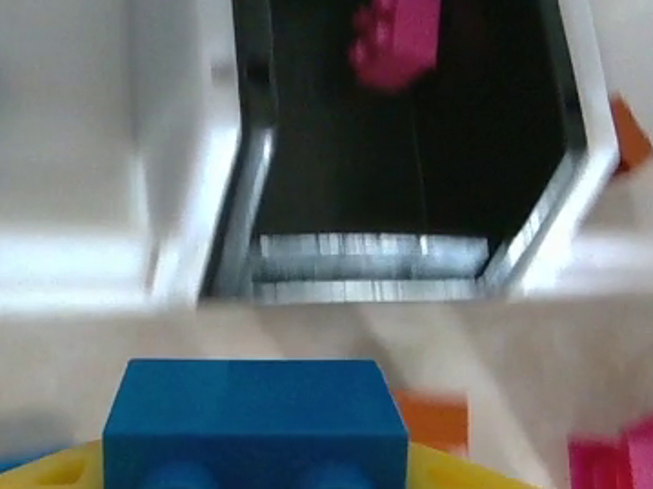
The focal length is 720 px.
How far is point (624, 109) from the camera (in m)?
0.308
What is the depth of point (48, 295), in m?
0.206
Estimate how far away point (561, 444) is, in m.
0.297
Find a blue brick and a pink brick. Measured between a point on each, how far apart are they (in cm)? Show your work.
Blue brick: pixel (255, 479), depth ≈ 7.3 cm
Pink brick: pixel (399, 31), depth ≈ 27.4 cm
Offset across the image ≈ 11.5 cm
Depth offset = 27.4 − 7.3 = 20.1 cm
Total distance = √(offset across the image² + depth offset²) = √(11.5² + 20.1²) = 23.2 cm
